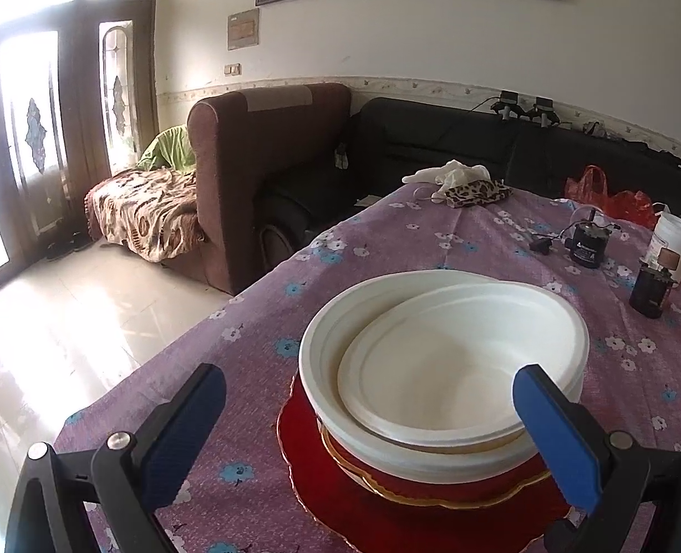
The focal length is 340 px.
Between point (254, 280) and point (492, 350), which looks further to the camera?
point (254, 280)

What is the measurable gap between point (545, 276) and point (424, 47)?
1.648 meters

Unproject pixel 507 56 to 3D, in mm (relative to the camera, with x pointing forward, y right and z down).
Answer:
(1297, 818, -1108)

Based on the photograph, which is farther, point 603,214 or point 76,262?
point 76,262

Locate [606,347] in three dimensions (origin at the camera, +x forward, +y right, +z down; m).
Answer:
(0.287, 0.292, 0.082)

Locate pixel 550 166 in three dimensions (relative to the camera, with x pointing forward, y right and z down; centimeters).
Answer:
(123.0, 91.5, -48.1)

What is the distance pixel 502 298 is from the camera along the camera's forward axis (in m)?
0.200

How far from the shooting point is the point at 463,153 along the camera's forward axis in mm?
1430

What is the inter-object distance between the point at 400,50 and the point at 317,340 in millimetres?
1901

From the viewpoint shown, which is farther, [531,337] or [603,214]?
[603,214]

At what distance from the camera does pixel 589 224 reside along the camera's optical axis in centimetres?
42.4

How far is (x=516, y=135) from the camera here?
130.5 cm

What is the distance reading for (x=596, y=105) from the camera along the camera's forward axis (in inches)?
46.20

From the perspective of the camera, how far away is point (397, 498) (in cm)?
13.0

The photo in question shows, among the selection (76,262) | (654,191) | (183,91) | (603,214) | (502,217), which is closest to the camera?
(603,214)

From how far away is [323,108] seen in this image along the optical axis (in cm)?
159.3

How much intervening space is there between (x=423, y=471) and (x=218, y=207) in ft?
4.478

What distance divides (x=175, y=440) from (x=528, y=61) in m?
1.888

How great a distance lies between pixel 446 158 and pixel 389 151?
28.9 cm

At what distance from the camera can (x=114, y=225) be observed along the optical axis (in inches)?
72.44

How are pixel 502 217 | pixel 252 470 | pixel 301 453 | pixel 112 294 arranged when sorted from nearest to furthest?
pixel 301 453 < pixel 252 470 < pixel 502 217 < pixel 112 294

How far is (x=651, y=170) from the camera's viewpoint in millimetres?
999

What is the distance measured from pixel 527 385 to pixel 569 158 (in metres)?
1.552
